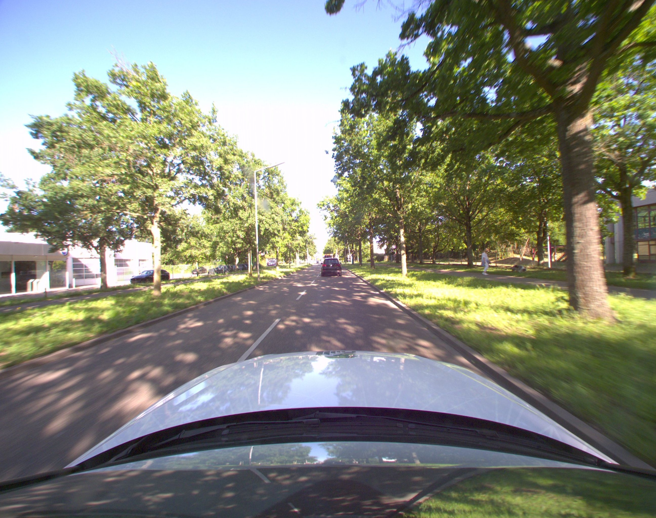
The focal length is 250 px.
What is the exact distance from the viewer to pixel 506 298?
6969mm

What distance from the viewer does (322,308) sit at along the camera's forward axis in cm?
755

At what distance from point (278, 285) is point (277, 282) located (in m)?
1.88

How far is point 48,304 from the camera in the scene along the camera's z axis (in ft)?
32.5

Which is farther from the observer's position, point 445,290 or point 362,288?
point 362,288

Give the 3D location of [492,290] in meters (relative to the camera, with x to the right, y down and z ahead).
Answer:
(5.96, 1.21, 9.14)

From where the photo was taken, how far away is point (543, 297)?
7021 millimetres

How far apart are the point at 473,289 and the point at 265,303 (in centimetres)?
811

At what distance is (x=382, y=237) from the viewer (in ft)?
171

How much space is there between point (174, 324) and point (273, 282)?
12.3m

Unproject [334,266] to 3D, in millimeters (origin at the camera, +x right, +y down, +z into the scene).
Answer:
(168, 772, 21029)

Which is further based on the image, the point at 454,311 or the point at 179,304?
the point at 179,304

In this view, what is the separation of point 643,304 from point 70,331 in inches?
487

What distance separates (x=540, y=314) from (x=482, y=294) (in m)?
3.64

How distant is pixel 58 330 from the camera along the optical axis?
510cm

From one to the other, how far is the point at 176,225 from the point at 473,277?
1526 centimetres

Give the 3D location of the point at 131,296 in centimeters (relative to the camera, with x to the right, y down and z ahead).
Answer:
(-907, 171, 1106)

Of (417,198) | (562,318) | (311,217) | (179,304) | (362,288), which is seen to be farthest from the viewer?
(311,217)

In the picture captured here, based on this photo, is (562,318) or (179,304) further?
(179,304)

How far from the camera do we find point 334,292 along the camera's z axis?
11220mm

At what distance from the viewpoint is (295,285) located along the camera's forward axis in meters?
15.1

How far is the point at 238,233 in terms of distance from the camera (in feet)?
75.7

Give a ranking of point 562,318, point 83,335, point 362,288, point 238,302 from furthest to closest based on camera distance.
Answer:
point 362,288 > point 238,302 > point 83,335 > point 562,318
